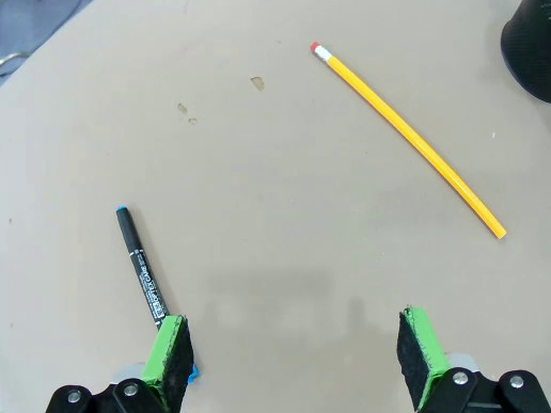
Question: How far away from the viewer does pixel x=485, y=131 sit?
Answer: Around 237 millimeters.

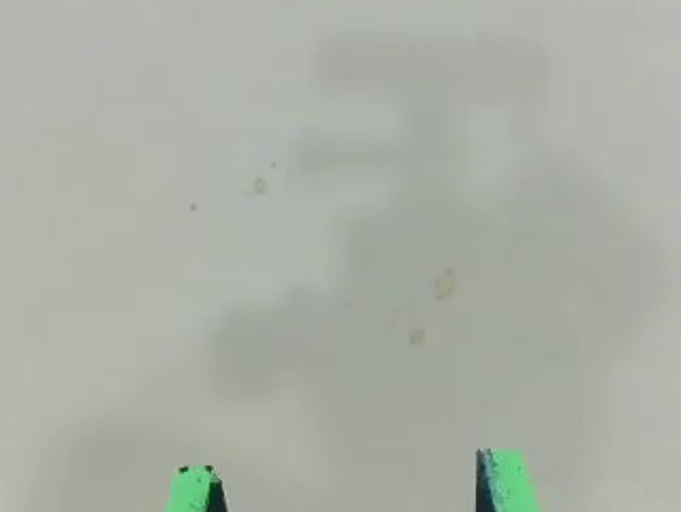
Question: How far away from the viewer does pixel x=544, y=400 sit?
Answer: Around 296 millimeters.

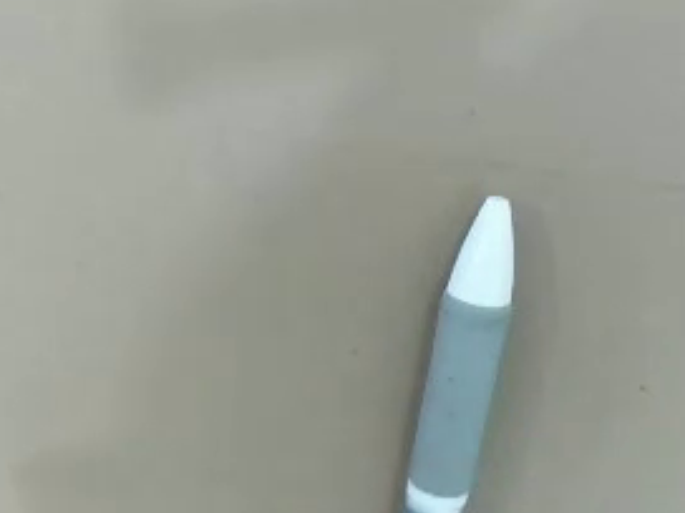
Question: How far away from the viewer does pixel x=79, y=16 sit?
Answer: Around 135 millimeters.

